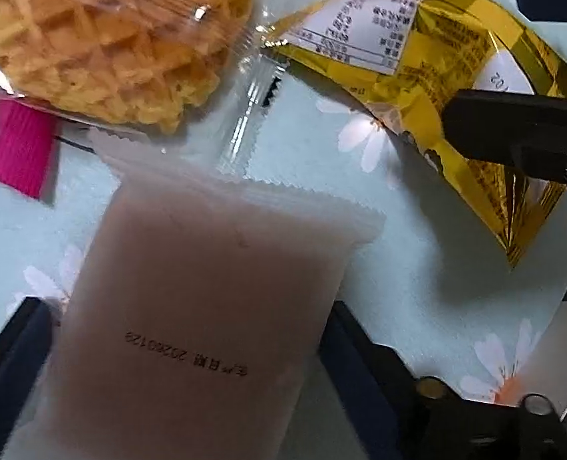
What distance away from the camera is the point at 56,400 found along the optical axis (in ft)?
0.28

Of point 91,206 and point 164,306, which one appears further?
point 91,206

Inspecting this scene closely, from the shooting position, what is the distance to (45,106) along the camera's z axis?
0.10 m

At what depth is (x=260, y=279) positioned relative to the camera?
0.10 metres

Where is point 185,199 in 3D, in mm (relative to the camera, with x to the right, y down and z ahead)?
(-25, -8, 102)

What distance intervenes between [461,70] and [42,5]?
12.0 centimetres

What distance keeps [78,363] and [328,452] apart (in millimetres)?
90

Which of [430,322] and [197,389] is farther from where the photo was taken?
[430,322]

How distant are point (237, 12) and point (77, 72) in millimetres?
51

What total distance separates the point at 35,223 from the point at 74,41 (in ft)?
0.20

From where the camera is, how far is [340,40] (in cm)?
12.6

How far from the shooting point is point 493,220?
4.53 inches

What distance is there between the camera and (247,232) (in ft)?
0.34

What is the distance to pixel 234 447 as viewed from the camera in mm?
94

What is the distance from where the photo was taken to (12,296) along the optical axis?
0.11m

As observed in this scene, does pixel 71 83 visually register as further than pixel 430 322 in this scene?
No

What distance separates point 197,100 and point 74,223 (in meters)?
0.06

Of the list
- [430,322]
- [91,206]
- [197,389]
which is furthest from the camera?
[430,322]

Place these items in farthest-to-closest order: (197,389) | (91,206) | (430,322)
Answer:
1. (430,322)
2. (91,206)
3. (197,389)

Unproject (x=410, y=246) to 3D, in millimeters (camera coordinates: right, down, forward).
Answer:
(47, 6, 147)

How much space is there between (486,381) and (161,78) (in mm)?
163

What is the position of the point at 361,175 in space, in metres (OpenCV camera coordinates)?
(0.029, -0.019, 0.146)

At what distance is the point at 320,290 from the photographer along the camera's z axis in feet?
0.36
